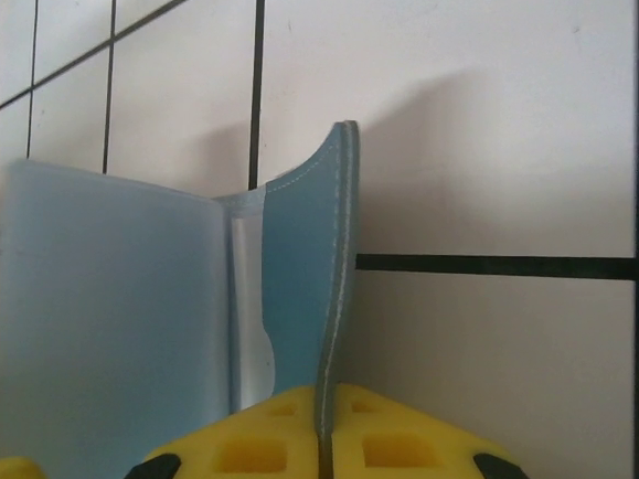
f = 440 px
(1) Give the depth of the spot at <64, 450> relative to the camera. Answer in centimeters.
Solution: 9.6
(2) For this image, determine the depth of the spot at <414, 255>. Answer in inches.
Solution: 4.0
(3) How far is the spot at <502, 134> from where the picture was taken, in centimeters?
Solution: 9.1
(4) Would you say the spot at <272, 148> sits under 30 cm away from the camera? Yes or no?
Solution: yes
